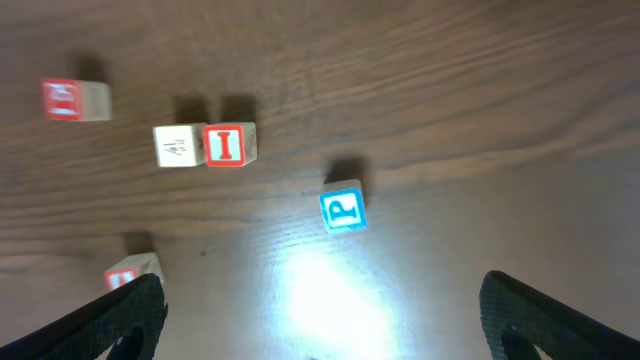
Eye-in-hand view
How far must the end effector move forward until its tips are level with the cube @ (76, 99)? 171 millimeters
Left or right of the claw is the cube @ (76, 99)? left
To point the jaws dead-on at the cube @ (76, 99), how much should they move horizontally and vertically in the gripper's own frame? left: 181 millimeters, up: 25 millimeters
